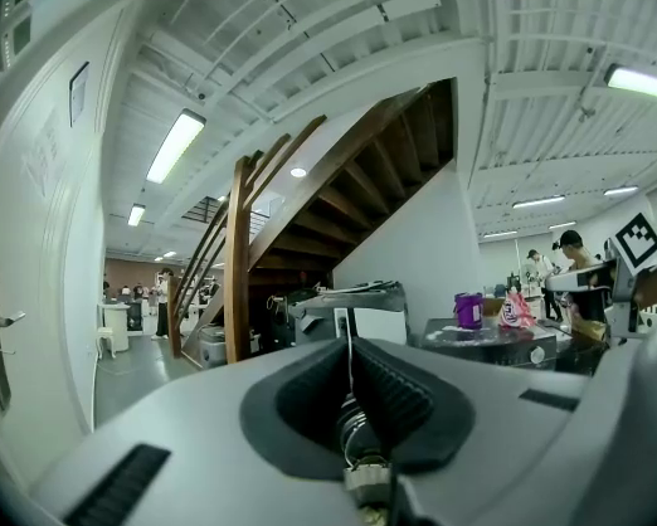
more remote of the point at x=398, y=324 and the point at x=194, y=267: The point at x=194, y=267
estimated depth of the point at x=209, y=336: 165.2 cm
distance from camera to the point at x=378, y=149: 119.8 cm
